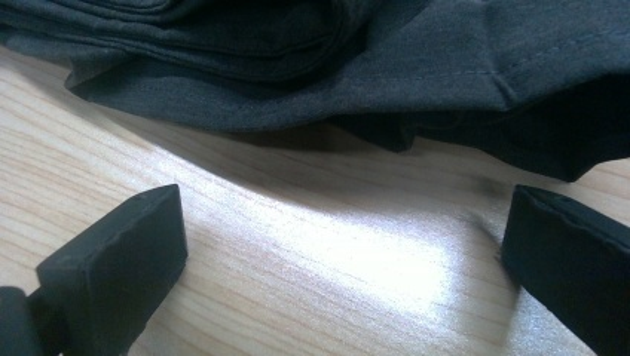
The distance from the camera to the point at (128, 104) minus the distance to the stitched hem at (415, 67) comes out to 4.8 cm.
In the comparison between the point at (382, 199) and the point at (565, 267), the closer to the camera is the point at (565, 267).
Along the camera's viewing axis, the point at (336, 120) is 12.1 cm out.
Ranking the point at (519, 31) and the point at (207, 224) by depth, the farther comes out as the point at (207, 224).
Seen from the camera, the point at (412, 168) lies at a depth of 11.3 cm.
